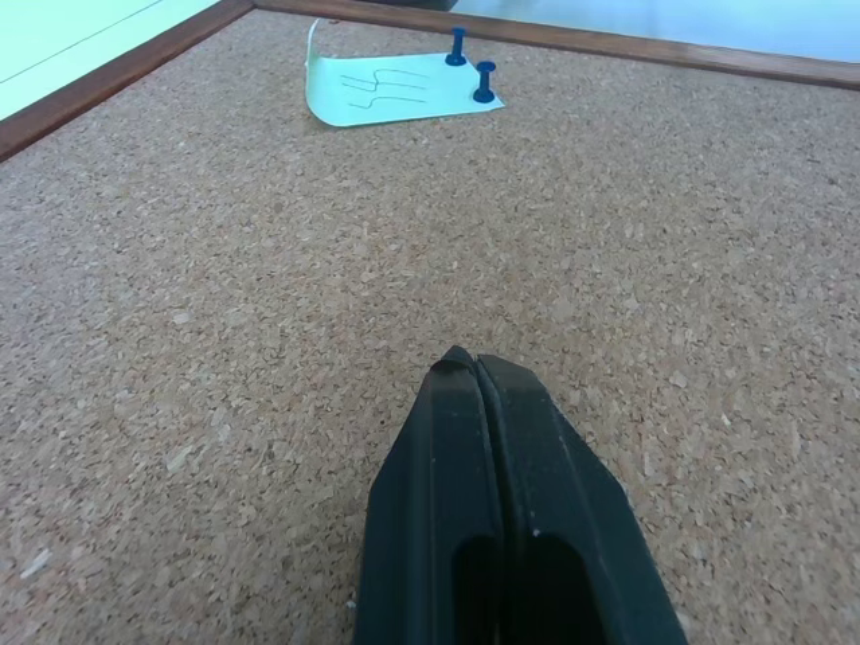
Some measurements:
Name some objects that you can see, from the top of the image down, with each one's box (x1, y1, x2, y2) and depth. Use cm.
1. cork board: [0, 12, 860, 644]; 12.2 cm
2. light green paper note: [306, 20, 504, 126]; 19.0 cm
3. blue push pin: [445, 27, 466, 66]; 20.4 cm
4. blue push pin: [473, 60, 496, 103]; 18.4 cm

